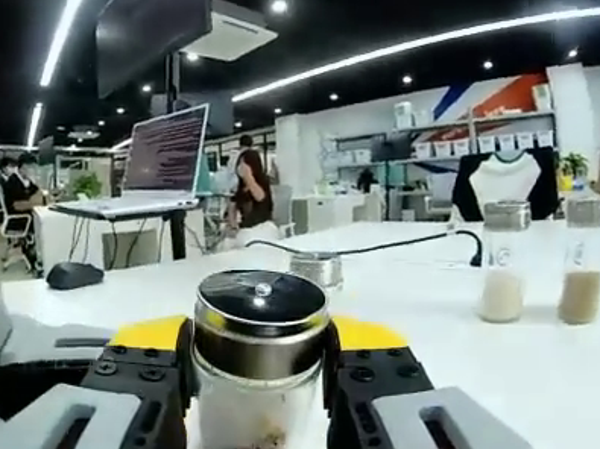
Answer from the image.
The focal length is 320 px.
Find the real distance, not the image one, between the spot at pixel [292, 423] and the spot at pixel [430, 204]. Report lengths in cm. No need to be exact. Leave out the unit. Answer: 432
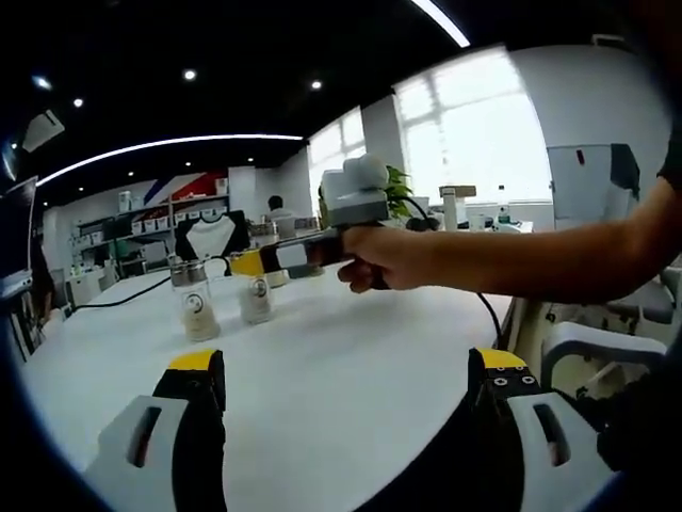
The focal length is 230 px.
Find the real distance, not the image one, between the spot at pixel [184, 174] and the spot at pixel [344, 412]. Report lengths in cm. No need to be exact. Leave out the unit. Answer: 567
